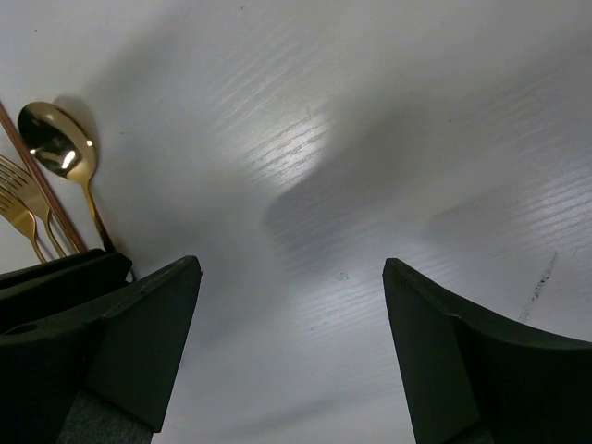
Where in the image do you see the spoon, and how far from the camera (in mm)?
(56, 140), 202 mm

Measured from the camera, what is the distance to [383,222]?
17.2cm

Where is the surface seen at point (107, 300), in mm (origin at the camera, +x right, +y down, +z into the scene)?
(-52, 22, 96)

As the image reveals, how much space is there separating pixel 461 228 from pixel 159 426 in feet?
0.459

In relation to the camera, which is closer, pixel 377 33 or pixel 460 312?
pixel 460 312

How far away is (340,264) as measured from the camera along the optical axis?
0.186 metres

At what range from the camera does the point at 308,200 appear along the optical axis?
0.180 m

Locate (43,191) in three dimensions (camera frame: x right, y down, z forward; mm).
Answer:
(-167, -17, 229)

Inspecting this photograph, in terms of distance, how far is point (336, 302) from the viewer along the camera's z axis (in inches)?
7.66

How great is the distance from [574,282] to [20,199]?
31.8 cm

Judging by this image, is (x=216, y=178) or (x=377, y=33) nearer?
(x=377, y=33)

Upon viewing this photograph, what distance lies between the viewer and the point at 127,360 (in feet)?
0.298

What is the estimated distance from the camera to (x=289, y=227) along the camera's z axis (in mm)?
188

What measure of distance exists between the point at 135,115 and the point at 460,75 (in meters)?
0.160

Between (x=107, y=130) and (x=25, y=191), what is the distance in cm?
8.5

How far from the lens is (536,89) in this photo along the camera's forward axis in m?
0.137

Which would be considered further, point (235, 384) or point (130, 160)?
point (235, 384)

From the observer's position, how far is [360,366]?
204 millimetres
